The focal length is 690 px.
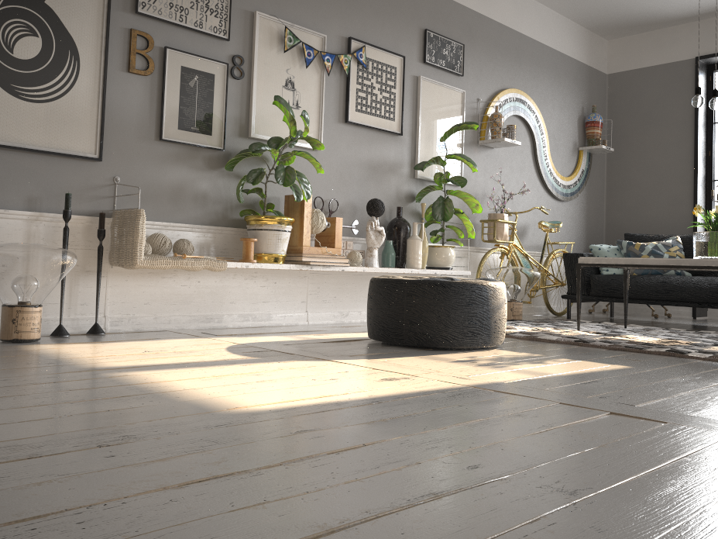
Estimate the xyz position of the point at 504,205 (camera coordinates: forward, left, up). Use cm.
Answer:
(586, -125, 55)

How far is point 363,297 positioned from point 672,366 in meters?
2.33

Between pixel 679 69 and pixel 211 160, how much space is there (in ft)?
17.3

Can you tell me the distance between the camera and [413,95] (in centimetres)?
526

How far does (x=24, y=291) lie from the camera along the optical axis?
9.76ft

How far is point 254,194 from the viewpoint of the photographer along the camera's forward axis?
4.25 m

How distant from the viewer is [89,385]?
2079 millimetres

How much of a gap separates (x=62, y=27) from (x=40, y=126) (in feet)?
1.69

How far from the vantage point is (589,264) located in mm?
4463

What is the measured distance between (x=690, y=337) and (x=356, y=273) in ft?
7.26

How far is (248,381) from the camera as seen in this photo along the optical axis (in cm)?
226

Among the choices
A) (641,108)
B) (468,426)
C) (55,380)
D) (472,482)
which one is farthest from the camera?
(641,108)

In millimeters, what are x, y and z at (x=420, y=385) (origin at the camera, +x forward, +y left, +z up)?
(2297, -203, -384)

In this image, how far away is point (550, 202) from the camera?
6.70 m

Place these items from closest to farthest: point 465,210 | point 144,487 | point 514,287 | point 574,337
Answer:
point 144,487 → point 574,337 → point 514,287 → point 465,210

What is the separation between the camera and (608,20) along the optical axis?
271 inches

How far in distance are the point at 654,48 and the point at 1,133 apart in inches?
253

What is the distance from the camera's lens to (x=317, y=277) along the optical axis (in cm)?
462

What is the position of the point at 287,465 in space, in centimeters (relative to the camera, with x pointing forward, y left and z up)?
(134, 14, -38)

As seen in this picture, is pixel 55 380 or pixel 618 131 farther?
pixel 618 131

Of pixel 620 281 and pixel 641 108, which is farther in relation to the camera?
pixel 641 108

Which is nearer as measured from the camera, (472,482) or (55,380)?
(472,482)

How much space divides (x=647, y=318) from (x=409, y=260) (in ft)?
9.91
